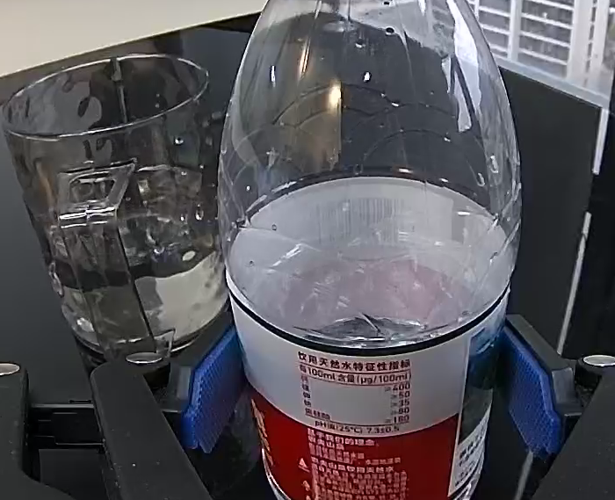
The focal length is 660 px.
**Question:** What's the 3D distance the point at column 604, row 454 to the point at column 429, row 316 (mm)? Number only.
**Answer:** 41

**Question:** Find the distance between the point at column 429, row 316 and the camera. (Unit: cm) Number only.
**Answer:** 11.1

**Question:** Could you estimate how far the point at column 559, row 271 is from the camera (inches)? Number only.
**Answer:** 11.2

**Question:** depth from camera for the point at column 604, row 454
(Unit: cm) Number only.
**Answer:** 7.7

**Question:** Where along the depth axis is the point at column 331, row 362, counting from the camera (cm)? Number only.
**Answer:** 11.5

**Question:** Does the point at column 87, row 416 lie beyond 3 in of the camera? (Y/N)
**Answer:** Y

